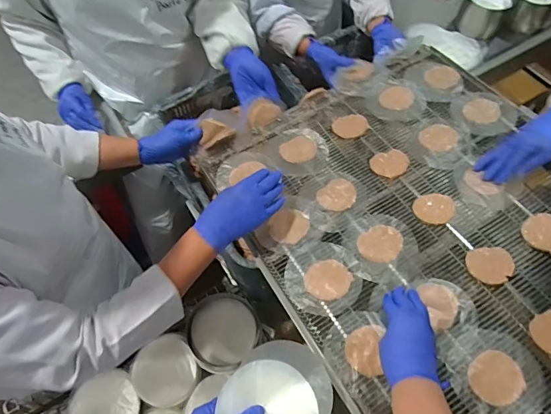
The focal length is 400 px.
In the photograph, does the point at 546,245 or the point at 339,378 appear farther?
the point at 546,245

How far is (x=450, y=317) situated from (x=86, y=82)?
0.966 meters

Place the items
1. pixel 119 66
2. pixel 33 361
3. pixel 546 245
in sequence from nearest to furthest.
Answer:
pixel 33 361, pixel 546 245, pixel 119 66

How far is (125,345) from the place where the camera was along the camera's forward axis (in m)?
0.553

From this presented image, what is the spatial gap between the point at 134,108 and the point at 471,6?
1042 mm

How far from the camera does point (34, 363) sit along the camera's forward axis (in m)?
0.483

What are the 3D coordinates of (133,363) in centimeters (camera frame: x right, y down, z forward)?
(-29.0, 32.1, 82.0)

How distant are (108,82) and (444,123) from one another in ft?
2.604

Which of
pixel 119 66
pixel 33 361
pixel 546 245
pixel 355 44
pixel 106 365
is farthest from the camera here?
pixel 355 44

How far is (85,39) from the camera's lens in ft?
3.010

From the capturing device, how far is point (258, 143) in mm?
825

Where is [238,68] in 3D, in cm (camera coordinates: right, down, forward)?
(-7.9, -29.3, 84.9)

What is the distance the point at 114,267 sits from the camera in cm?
77.9

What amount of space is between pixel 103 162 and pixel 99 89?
29.9cm

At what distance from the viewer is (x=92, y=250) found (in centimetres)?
69.3

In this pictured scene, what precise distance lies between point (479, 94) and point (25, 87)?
1.272 metres

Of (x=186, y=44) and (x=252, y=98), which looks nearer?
(x=252, y=98)

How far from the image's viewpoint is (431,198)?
71.8 centimetres

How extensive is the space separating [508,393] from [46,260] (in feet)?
2.116

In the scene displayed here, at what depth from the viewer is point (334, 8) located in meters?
1.232

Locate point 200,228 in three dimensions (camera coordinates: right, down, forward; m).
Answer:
(-0.117, 0.034, 0.621)

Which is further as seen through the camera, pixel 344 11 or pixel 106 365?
pixel 344 11

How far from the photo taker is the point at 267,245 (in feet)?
2.237
